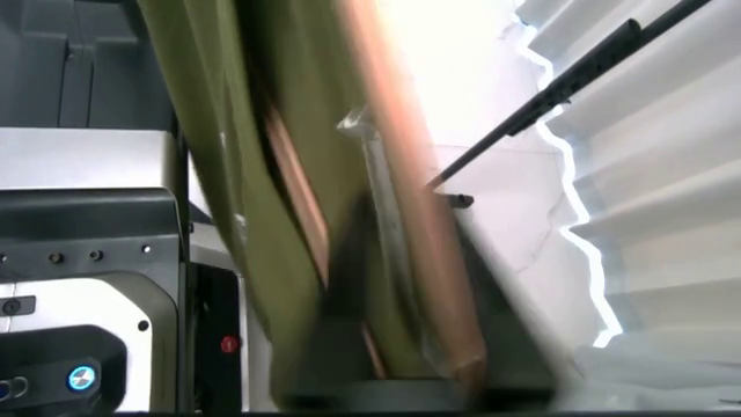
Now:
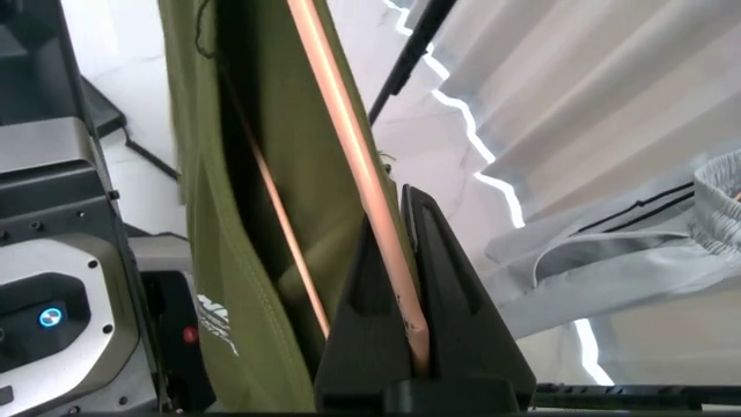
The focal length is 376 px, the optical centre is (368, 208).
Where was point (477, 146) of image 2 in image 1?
[571, 198]
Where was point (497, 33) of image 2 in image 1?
[636, 81]
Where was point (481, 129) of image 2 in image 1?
[580, 180]
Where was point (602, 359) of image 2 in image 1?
out of view
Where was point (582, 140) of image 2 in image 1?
[711, 232]
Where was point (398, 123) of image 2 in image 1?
[492, 153]
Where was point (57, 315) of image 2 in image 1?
[89, 378]
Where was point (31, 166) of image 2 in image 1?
[105, 186]
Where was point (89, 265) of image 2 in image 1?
[139, 327]
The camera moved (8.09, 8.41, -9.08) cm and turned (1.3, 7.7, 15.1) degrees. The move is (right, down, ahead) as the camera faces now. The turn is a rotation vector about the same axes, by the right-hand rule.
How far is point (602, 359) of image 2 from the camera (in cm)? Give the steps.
Same point in image 1: out of view, so can't triangulate
Estimated depth ≈ 136.6 cm
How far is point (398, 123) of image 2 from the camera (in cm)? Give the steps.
Same point in image 1: (492, 153)
Lens distortion: small
Without the rotation = (492, 153) rotated by (-1.3, -7.7, -15.1) degrees = (422, 140)
Disparity in x = 422 − 398 = 24 px
Pixels from centre = 422 − 368 = 54 px
Depth = (focal length × move right − pixels from centre × move ahead) / disparity = (376 × 8.09 − 54 × (-9.08)) / 24 = (3041.84 − (-490.32)) / 24 = 3532.16 / 24 = 147.2 cm
